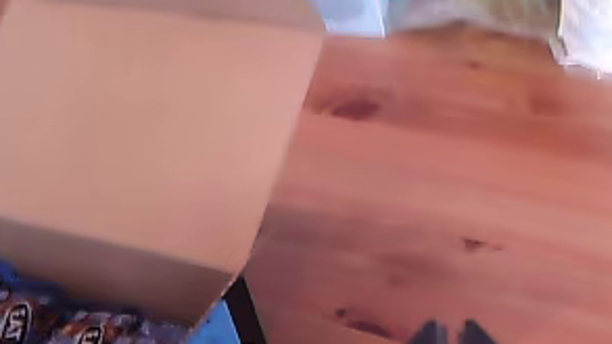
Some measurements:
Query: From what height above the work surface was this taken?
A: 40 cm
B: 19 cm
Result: A
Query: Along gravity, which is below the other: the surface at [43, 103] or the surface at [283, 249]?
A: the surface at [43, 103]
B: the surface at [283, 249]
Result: B
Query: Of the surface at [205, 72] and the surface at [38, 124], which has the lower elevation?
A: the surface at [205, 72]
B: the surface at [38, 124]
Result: B
